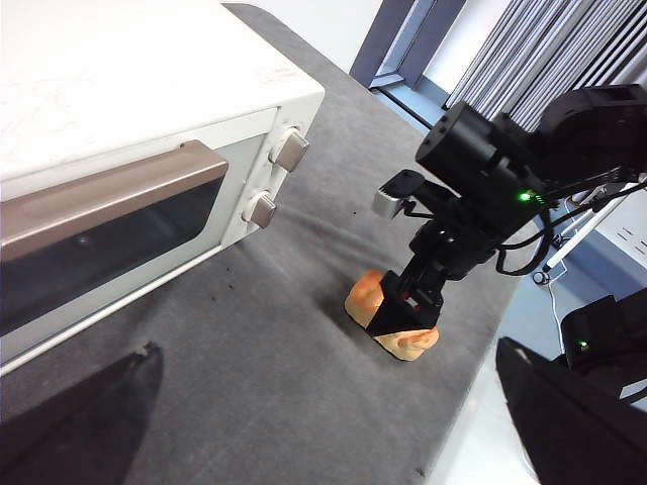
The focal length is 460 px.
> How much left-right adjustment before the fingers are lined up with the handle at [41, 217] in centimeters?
left by 12
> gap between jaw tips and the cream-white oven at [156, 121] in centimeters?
19
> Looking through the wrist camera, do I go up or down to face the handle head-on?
up
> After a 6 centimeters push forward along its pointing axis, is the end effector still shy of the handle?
yes
